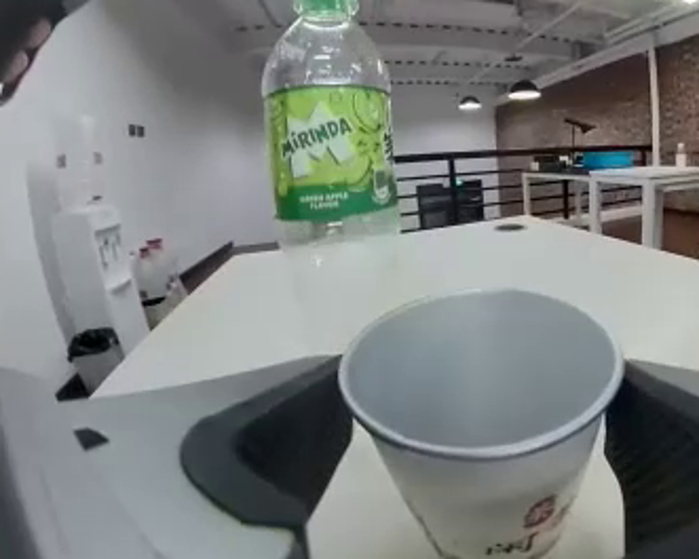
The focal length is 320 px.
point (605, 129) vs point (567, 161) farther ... Point (605, 129).
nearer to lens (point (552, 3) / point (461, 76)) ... Point (552, 3).
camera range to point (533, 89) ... 3.46 m.
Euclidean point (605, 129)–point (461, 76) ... 2.84 m.
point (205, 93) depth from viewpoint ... 3.57 m.
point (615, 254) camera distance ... 0.32 m.
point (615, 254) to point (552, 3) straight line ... 4.41 m.
